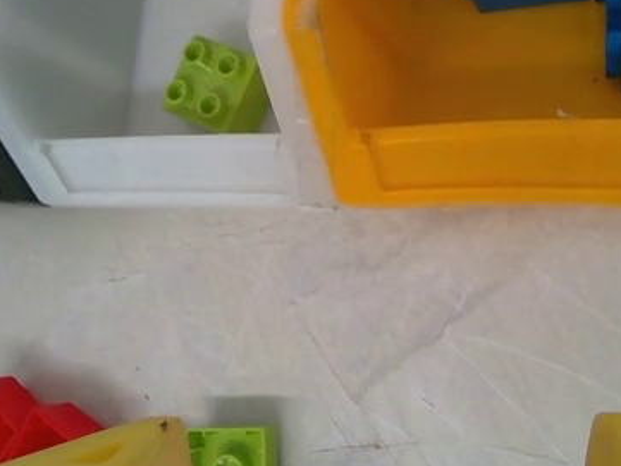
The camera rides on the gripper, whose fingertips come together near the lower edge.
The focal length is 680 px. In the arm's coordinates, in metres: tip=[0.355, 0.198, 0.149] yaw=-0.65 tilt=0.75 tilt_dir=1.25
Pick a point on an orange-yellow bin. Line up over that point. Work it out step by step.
Orange-yellow bin: pixel (442, 100)
Going straight down, the gripper lands at: (510, 400)
Offset right in the image: about -0.016 m
Offset up in the image: about 0.102 m
Image right, in the arm's axes = (cos(yaw), sin(yaw)) = (cos(-0.65), sin(-0.65)) = (0.796, -0.605)
Image up, in the arm's axes = (-sin(yaw), cos(yaw)) = (0.605, 0.796)
Move = offset right * image right + offset up * image up = -0.016 * (0.796, -0.605) + 0.102 * (0.605, 0.796) = (0.049, 0.091) m
Target = tip + move = (0.355, 0.198) + (0.049, 0.091) = (0.404, 0.289) m
Distance to move = sqrt(0.049^2 + 0.091^2) = 0.103 m
Already lined up (within 0.02 m)? 0.103 >= 0.02, so no
